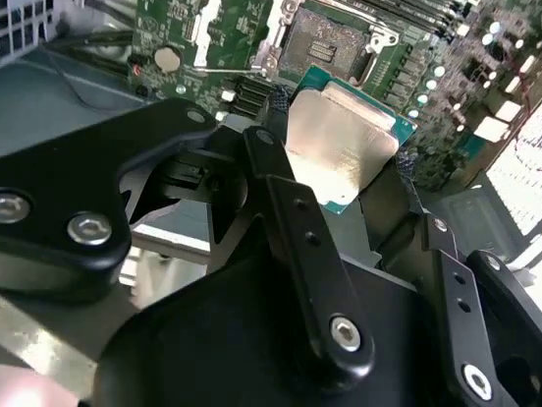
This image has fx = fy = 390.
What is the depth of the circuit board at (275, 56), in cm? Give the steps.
Real span ≈ 30.3 cm
Opposite edges: (133, 53), (513, 63)
Apparent span = sqrt((513 - 133)^2 + (63 - 53)^2) = 380 px
Depth = focal length * real span / apparent span = 390 * 30.3 / 380 = 31.1 cm
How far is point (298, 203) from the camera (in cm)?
8.8
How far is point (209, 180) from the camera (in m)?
0.104
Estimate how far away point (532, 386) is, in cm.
8.5
